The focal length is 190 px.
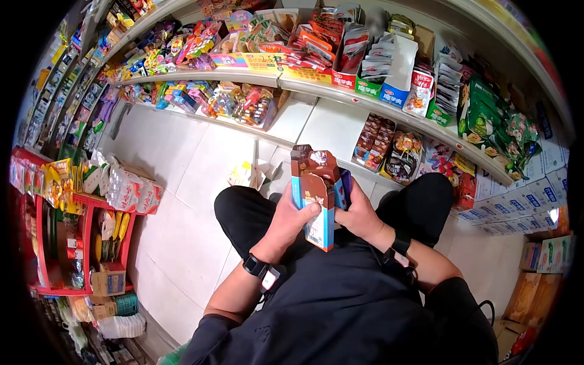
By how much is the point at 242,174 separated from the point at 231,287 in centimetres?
76.3

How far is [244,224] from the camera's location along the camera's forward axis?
19.84 inches

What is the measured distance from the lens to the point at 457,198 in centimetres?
62.6

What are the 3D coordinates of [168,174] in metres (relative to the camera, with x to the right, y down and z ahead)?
(-0.998, -0.086, 1.210)

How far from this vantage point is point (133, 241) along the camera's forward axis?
43.43 inches

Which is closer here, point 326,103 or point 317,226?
point 317,226

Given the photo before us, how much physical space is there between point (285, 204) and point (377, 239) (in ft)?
0.628

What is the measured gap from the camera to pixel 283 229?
34.0 centimetres

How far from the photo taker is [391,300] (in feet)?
0.748

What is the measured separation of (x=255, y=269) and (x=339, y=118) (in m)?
0.728

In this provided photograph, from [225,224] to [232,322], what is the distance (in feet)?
0.964

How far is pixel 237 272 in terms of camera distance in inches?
13.56

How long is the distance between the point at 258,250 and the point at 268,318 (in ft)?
0.489

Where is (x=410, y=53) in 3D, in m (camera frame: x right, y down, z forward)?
(0.326, -0.378, 0.357)

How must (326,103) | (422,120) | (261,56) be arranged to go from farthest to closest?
(326,103)
(261,56)
(422,120)

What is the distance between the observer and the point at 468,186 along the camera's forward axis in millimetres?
574

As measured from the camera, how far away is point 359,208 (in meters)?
0.322

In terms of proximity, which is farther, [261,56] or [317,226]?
[261,56]

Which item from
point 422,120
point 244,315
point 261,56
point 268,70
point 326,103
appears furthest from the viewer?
point 326,103

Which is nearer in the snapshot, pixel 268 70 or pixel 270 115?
pixel 268 70

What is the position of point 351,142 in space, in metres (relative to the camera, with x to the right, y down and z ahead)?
(0.246, -0.196, 0.796)

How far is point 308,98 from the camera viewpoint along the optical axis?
0.890 m

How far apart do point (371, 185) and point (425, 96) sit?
61.7cm
